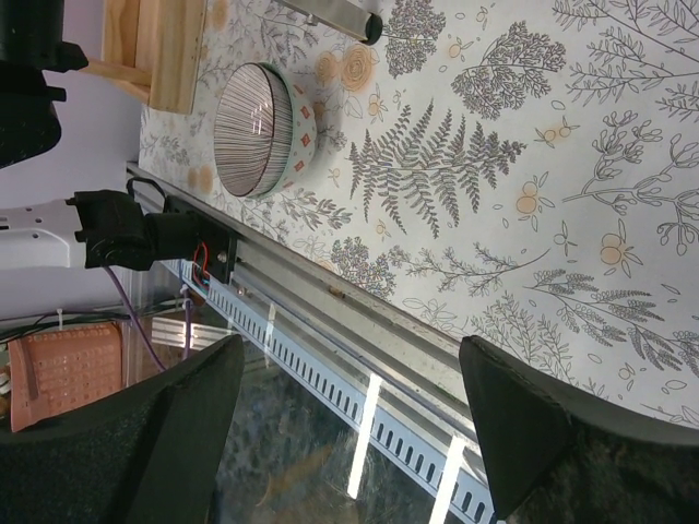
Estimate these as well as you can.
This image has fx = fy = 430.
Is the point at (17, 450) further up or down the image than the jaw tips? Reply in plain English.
In the image, the point at (17, 450) appears further down.
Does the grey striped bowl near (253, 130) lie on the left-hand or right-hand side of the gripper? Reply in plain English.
The grey striped bowl near (253, 130)? left.
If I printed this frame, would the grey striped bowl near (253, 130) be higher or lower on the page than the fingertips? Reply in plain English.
The grey striped bowl near (253, 130) is higher in the frame.
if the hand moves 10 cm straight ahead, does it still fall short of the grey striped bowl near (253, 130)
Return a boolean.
true
